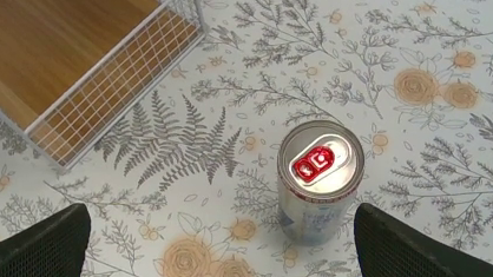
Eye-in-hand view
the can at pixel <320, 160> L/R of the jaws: right
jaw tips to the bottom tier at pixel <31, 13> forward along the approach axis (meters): 0.357
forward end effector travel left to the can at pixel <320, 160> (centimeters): 9.2
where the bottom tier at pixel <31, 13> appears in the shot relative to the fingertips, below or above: above
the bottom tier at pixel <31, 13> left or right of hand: left
